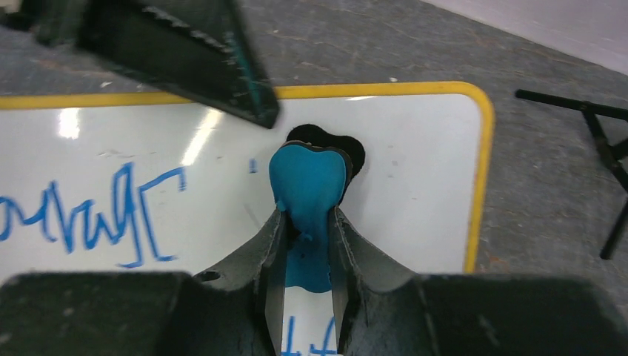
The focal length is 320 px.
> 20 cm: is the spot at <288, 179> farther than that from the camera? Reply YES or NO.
NO
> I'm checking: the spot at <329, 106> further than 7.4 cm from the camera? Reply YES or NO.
YES
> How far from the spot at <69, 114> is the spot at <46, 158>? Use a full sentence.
distance from the spot at <46, 158> to the spot at <69, 114> is roughly 2.4 cm
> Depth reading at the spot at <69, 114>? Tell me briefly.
The spot at <69, 114> is at a depth of 14.3 cm.
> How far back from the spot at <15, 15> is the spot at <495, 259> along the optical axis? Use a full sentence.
The distance from the camera to the spot at <495, 259> exceeds that to the spot at <15, 15> by 18.7 cm.
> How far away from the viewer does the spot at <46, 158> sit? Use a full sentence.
From the viewpoint of this photo, the spot at <46, 158> is 14.7 cm away.
